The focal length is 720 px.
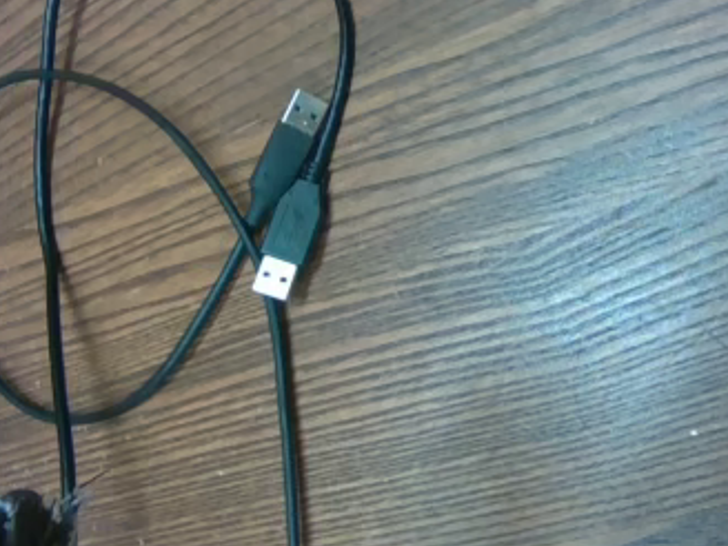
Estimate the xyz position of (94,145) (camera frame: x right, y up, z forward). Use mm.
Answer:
(-108, 52, 300)

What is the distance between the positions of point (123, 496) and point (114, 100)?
0.154 meters

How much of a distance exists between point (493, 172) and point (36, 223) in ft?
0.634

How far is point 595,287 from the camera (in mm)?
214

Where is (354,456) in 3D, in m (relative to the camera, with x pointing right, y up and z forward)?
(-0.003, -0.061, 0.241)

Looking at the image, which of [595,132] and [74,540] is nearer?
[595,132]

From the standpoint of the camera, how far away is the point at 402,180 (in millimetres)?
243

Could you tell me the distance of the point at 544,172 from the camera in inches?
8.80

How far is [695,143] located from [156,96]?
0.658 ft

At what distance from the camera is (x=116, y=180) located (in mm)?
293

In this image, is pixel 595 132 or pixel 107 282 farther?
pixel 107 282

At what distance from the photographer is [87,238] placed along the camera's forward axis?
0.296 metres

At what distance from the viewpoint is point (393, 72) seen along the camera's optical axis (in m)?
0.249

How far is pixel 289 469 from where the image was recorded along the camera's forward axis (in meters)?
0.247

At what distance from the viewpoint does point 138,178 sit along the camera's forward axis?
0.289m

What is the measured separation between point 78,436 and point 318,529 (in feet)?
0.352

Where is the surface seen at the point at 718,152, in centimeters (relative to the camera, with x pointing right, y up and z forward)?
(10.5, 3.6, 20.3)

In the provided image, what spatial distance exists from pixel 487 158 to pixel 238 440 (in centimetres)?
13.1

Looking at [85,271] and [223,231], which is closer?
[223,231]

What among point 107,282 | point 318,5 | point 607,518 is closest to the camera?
point 607,518

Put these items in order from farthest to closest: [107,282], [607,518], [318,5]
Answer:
[107,282], [318,5], [607,518]

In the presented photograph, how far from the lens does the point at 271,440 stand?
253 millimetres

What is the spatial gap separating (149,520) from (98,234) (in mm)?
112
